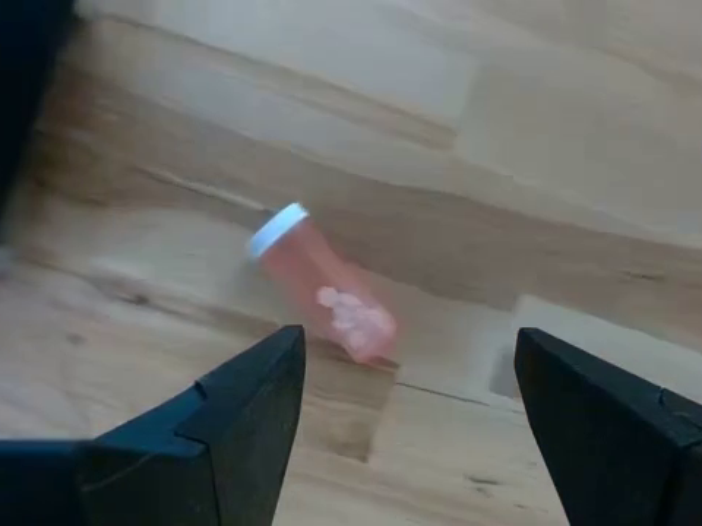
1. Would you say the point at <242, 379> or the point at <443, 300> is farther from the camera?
I think the point at <443, 300>.
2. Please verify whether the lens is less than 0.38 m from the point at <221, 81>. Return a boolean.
True
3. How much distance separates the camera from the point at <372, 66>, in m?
0.201 m from the camera.
